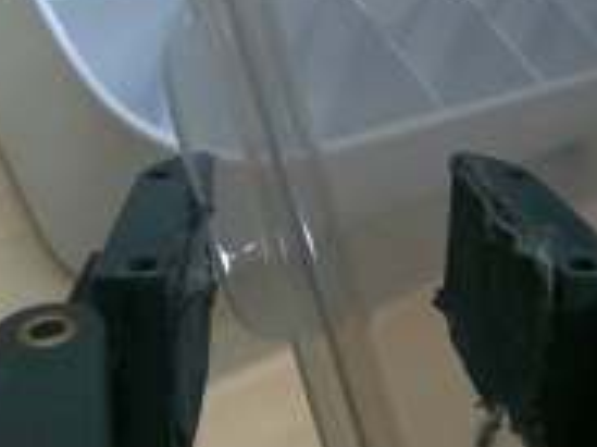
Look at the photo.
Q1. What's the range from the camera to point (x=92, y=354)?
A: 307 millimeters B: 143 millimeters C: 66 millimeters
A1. C

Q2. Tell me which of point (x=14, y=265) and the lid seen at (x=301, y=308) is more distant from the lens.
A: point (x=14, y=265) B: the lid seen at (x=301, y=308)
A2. A

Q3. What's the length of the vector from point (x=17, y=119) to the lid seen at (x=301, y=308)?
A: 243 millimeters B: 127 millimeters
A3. B

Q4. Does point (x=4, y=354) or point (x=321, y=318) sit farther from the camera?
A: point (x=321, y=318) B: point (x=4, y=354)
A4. A

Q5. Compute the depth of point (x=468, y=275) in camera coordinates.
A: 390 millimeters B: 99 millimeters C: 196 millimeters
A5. B

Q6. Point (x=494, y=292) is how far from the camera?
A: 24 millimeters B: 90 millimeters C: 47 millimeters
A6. B

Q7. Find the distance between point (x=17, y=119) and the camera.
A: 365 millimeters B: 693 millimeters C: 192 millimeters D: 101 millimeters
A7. C

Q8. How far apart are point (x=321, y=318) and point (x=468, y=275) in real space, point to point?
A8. 21 millimeters

